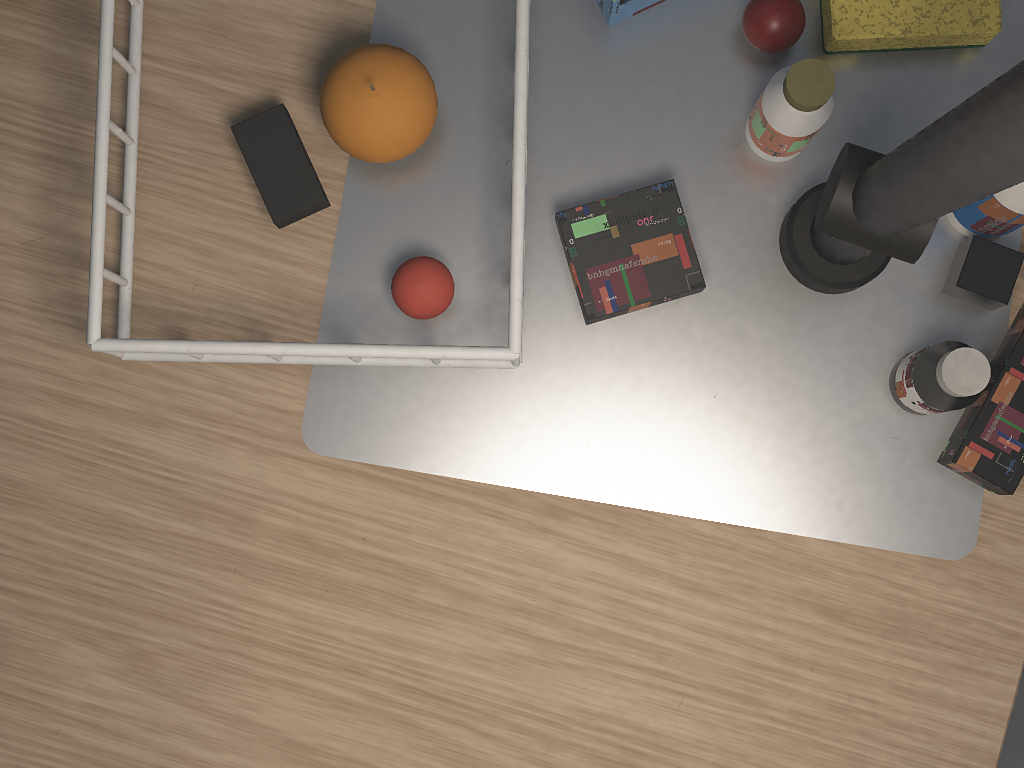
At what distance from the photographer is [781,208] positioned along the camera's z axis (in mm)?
1019

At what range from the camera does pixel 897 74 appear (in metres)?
1.025

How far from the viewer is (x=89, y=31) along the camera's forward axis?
1.035 m

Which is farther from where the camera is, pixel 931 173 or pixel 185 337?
pixel 185 337

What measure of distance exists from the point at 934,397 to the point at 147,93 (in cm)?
57.1

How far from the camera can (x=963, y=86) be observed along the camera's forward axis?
40.30 inches

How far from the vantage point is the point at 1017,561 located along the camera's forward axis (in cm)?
100.2

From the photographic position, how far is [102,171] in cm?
94.8

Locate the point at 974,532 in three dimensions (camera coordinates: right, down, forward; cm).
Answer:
(31.4, 10.1, 100.3)

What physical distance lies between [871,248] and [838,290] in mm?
119

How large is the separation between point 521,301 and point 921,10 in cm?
33.7

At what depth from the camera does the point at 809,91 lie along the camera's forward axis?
0.900 m

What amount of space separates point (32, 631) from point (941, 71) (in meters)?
0.735

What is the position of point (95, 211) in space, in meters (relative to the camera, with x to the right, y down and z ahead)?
(-0.267, -0.110, 0.945)

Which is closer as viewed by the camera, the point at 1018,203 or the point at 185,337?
the point at 1018,203

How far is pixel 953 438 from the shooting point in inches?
39.21
